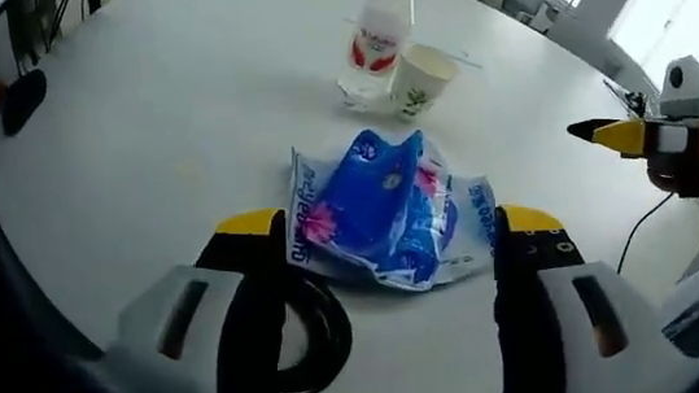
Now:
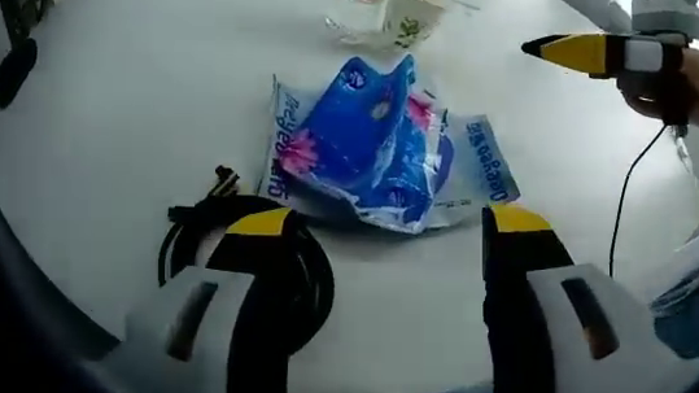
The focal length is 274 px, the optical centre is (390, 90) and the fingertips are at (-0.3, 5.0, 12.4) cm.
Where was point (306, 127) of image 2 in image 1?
[325, 199]
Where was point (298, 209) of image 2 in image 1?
[318, 271]
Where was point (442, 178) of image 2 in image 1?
[448, 238]
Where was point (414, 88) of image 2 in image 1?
[422, 159]
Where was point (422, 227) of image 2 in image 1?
[430, 284]
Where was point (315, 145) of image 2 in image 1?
[333, 215]
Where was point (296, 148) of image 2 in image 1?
[317, 219]
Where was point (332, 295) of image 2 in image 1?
[350, 345]
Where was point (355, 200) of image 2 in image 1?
[375, 267]
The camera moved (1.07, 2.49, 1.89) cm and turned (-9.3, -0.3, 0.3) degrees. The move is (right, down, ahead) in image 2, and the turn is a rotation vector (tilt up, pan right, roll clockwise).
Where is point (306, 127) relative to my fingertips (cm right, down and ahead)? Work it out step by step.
Match in image 1: (325, 199)
Lens distortion: too large to triangulate
Estimated depth ≈ 19.0 cm
Right of the camera ≈ -6.0 cm
Down from the camera ≈ 2.7 cm
Offset = (right, down, depth) - fingertips = (-6.0, 2.7, 19.0) - (-0.3, 5.0, 12.4) = (-5.7, -2.3, 6.6) cm
Between the fingers? no
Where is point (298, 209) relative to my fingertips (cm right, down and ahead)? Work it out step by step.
Match in image 1: (318, 271)
Lens distortion: too large to triangulate
Estimated depth ≈ 15.9 cm
Right of the camera ≈ -5.9 cm
Down from the camera ≈ 7.7 cm
Offset = (right, down, depth) - fingertips = (-5.9, 7.7, 15.9) - (-0.3, 5.0, 12.4) = (-5.6, 2.7, 3.5) cm
Between the fingers? no
